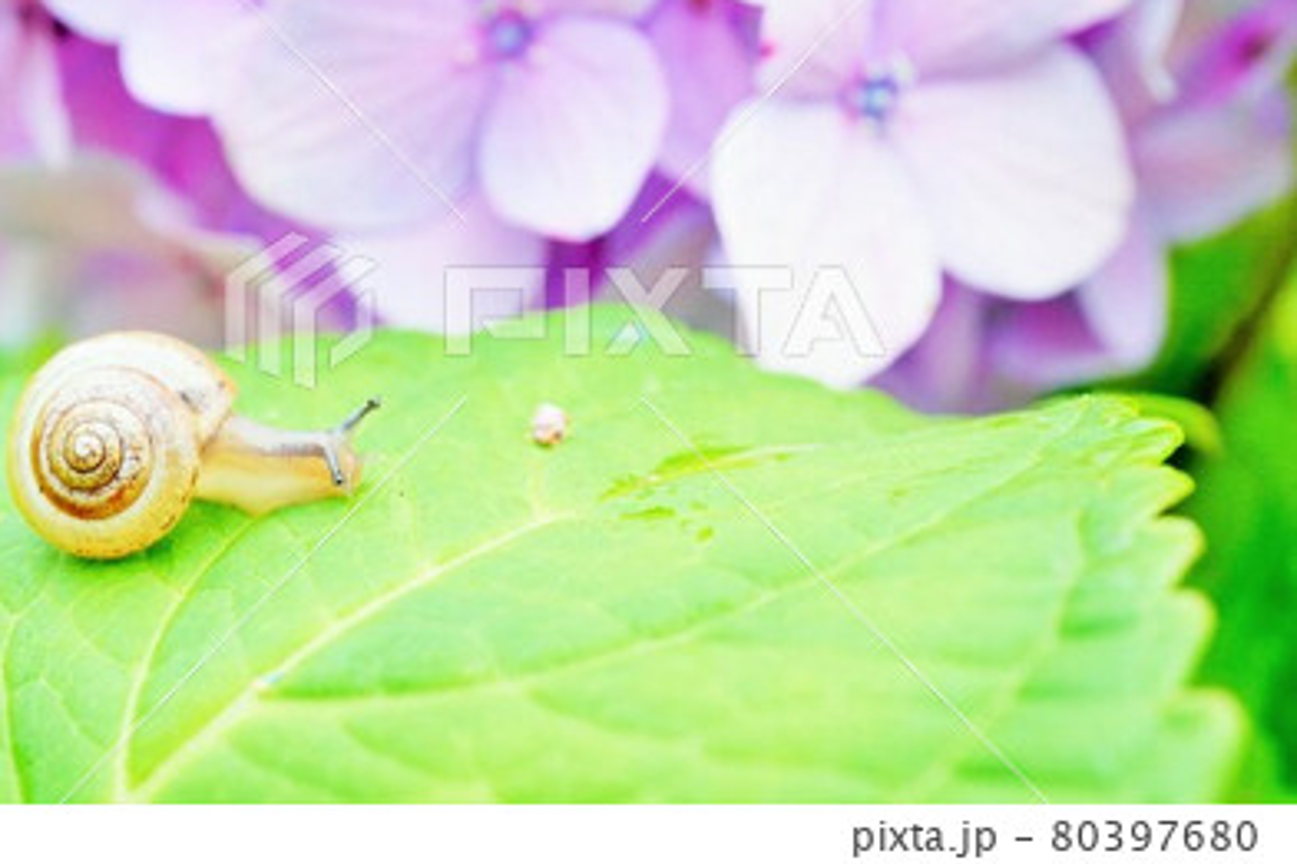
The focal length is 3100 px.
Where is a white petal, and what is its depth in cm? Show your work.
Position in the image: (822, 240)
Opposite edges: (765, 104), (875, 372)
Apparent size = √((875 - 765)² + (372 - 104)²) = 290 px
True size ≈ 2.2 cm
Depth = focal length · true size / apparent size = 3100 · 2.2 / 290 = 23.5 cm
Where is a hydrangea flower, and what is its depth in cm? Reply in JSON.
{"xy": [924, 124], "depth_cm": 24.2}
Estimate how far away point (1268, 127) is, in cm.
26.3
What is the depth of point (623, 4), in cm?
23.8
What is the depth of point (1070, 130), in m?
0.242
